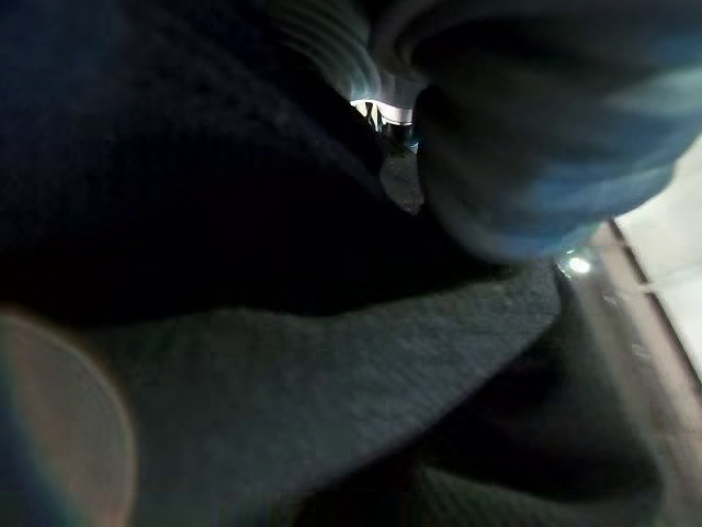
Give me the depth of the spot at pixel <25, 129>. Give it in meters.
0.077 m
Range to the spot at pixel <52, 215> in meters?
0.079 m
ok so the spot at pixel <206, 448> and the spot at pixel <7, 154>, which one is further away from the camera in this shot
The spot at pixel <7, 154>
